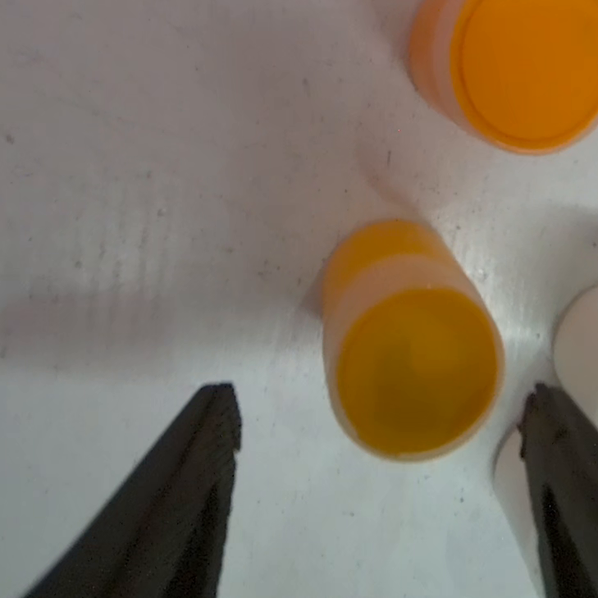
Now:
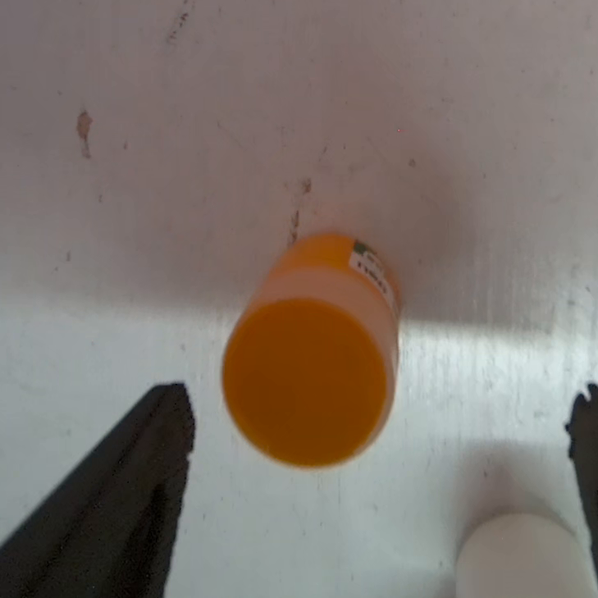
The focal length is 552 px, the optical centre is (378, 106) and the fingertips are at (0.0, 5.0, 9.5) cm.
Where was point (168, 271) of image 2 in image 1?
out of view
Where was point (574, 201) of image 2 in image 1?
out of view
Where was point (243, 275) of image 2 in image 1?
[388, 7]
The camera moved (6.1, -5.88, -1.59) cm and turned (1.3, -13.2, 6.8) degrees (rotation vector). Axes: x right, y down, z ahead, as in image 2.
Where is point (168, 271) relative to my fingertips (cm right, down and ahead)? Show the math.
In image 1: out of view, so can't triangulate
Estimated depth ≈ 13.7 cm
Right of the camera ≈ -5.2 cm
Down from the camera ≈ 3.8 cm
From the fingertips = (right, down, depth) − fingertips = (-5.2, 3.8, 13.7) − (0.0, 5.0, 9.5) = (-5.2, -1.2, 4.2) cm
If I closed now, would that point be between the fingertips? no
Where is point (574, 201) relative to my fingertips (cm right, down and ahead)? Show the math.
In image 1: out of view, so can't triangulate
Estimated depth ≈ 12.9 cm
Right of the camera = (x − centre x) × depth ÷ focal length = (574 − 378) × 12.9 ÷ 552 = 4.6 cm
Down from the camera = (y − centre y) × depth ÷ focal length = (201 − 106) × 12.9 ÷ 552 = 2.2 cm
From the fingertips = (right, down, depth) − fingertips = (4.6, 2.2, 12.9) − (0.0, 5.0, 9.5) = (4.6, -2.8, 3.4) cm
If I closed now, would that point be between the fingertips? no
